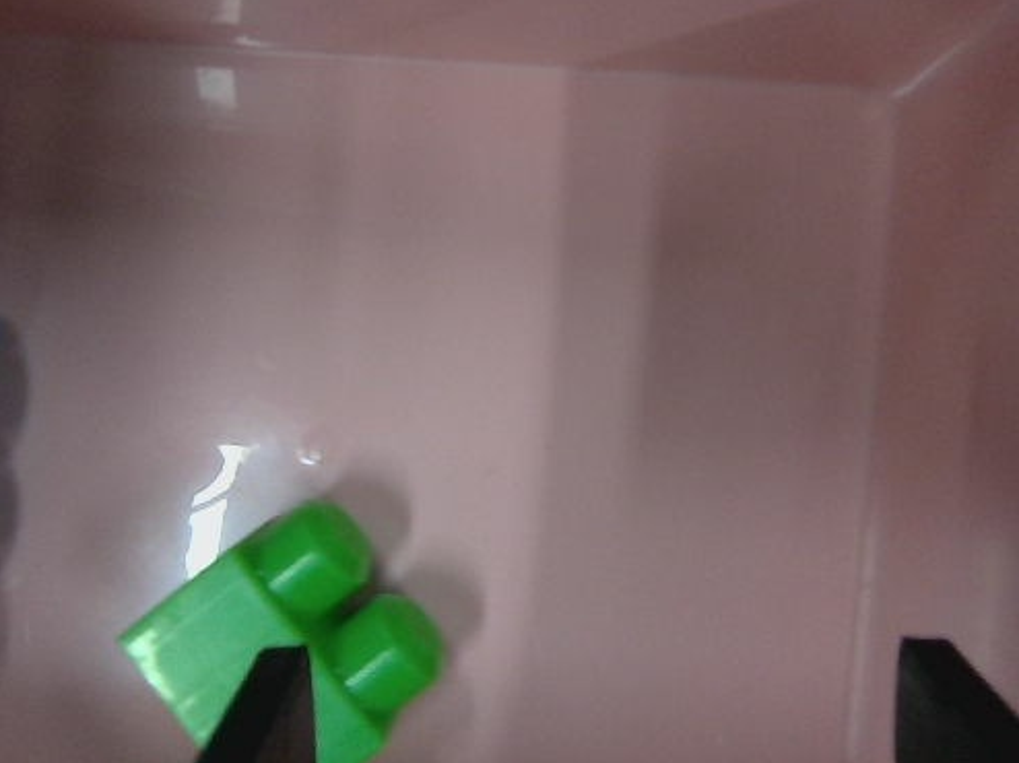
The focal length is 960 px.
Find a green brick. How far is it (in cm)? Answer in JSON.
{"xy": [246, 634], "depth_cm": 24.1}
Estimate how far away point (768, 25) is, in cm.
22.7
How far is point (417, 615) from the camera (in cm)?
25.6
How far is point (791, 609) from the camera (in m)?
0.263
